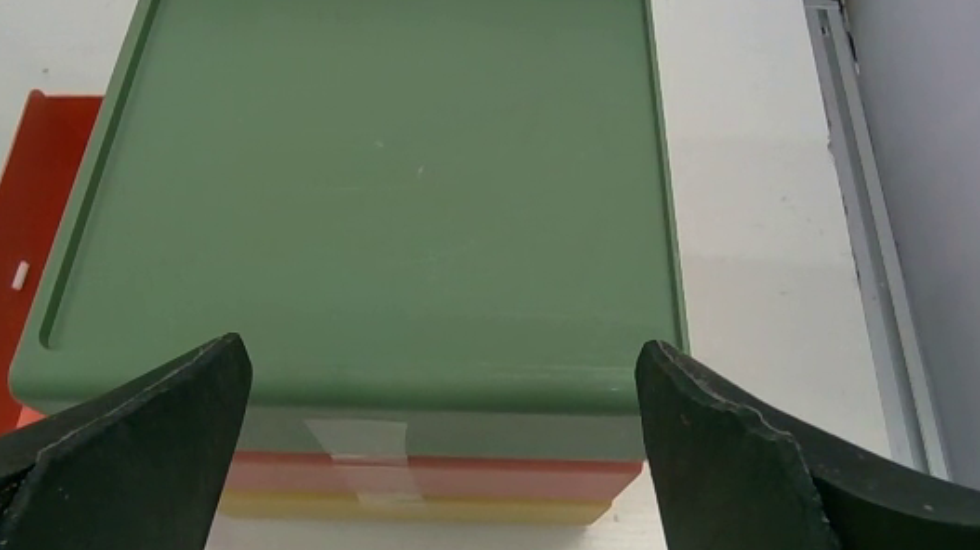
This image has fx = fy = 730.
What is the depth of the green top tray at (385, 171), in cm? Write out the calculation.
Actual size ≈ 19.4 cm
Edge pixels: (71, 200), (670, 213)
Apparent size = √((670 − 71)² + (213 − 200)²) = 599 px
Distance = focal length × actual size ÷ apparent size = 730 × 19.4 ÷ 599 = 23.6 cm
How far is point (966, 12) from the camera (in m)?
0.475
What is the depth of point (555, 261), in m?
0.227
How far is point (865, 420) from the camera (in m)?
0.432
